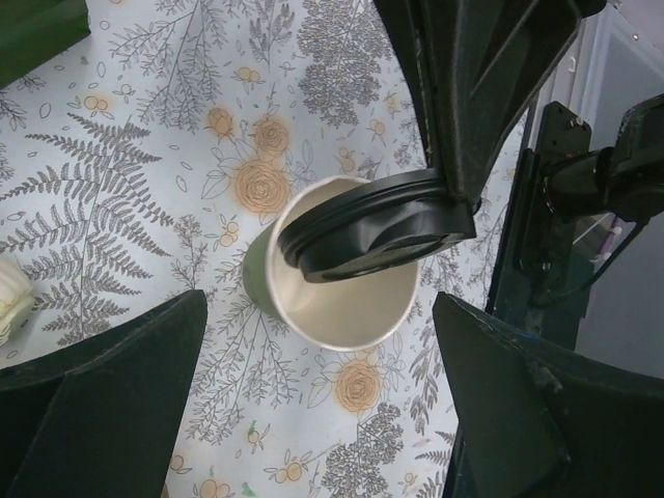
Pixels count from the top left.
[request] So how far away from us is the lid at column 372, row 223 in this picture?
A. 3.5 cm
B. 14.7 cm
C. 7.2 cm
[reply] B. 14.7 cm
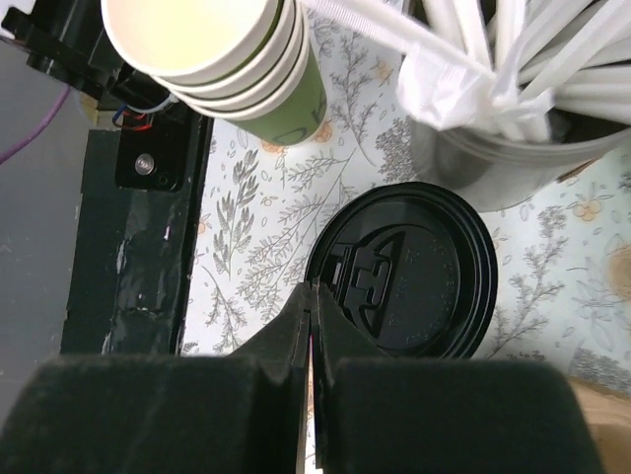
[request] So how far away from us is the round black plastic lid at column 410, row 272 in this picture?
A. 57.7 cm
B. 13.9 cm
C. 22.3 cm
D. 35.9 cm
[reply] C. 22.3 cm
